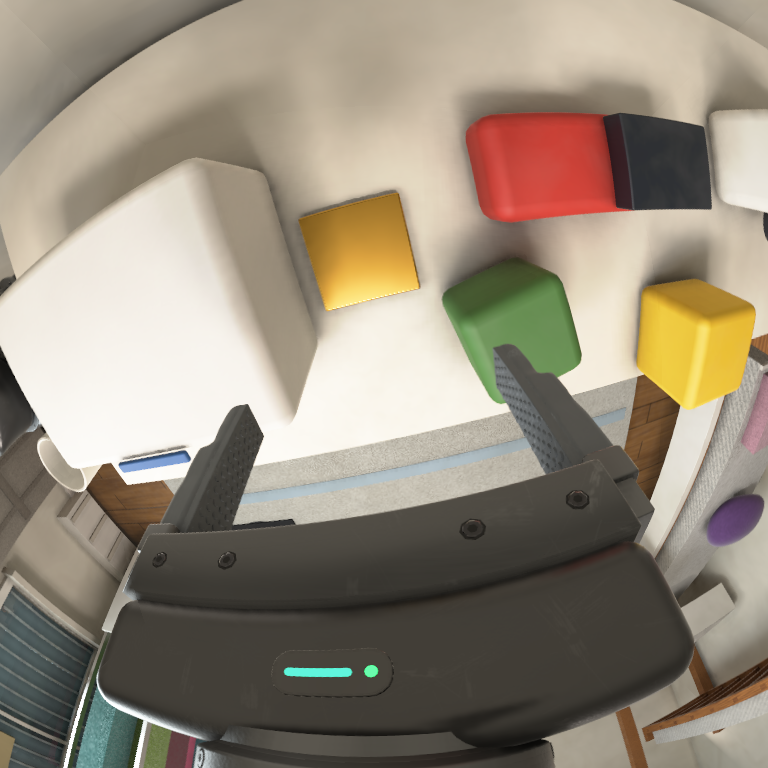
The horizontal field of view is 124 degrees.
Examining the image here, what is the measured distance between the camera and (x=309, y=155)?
0.839ft

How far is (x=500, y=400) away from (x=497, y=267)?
118 mm

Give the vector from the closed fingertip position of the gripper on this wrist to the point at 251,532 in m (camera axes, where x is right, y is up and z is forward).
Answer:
(-0.023, -0.028, -0.085)

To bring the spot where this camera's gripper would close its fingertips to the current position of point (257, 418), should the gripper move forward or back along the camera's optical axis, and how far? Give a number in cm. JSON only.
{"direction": "forward", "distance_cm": 6.2}

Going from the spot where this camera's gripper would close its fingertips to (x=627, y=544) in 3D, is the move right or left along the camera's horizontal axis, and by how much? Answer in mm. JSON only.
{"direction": "right", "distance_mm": 47}

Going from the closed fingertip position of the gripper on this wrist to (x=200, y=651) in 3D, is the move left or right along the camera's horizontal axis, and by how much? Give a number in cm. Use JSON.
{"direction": "left", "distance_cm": 2.6}

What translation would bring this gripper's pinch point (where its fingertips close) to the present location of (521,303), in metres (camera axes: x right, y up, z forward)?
(0.105, 0.063, 0.083)

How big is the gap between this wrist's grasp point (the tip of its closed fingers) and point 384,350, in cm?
19.8

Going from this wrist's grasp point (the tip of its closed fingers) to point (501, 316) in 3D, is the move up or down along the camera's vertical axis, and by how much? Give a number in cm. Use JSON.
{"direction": "up", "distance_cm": 5.3}

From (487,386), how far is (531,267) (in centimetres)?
10.3

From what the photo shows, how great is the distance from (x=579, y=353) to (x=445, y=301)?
0.12 meters

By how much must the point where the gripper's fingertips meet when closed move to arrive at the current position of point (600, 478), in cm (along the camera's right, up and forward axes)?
(4.9, -1.4, -9.5)

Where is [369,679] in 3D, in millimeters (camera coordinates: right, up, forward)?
(-2, -42, 38)

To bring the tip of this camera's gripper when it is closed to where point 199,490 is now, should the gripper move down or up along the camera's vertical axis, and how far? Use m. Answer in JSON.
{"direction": "down", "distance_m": 0.032}

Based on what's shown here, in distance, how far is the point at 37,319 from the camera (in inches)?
6.68

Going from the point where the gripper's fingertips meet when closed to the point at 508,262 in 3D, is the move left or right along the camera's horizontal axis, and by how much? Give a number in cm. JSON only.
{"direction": "right", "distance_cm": 11.7}

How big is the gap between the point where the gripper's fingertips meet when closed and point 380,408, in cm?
22.9

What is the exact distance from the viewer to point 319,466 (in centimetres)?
151.2

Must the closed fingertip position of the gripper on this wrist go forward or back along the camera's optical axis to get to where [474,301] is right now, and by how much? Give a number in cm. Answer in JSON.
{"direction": "forward", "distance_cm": 10.2}

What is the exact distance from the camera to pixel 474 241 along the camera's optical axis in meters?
0.30
